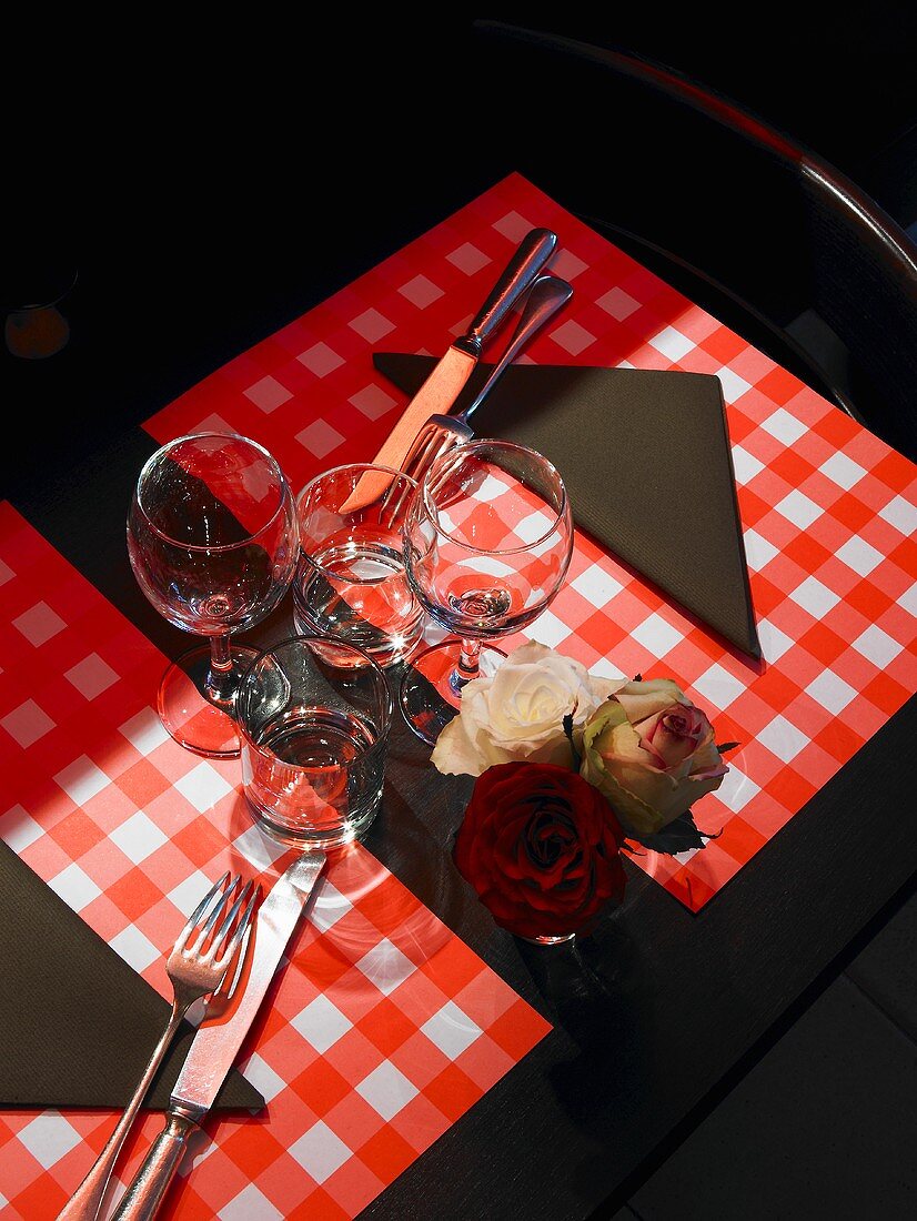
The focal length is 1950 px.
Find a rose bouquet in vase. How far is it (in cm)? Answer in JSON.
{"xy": [572, 785], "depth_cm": 79.8}
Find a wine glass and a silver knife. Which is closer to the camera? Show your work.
Wine glass: pixel (210, 569), depth ≈ 88.5 cm
Silver knife: pixel (456, 363), depth ≈ 103.7 cm
Comparison: 88.5 < 103.7
Closer to the camera: wine glass
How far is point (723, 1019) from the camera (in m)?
0.89
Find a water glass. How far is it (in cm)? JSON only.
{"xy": [314, 742], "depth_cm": 93.3}
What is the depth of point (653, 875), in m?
0.92
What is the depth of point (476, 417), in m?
1.03
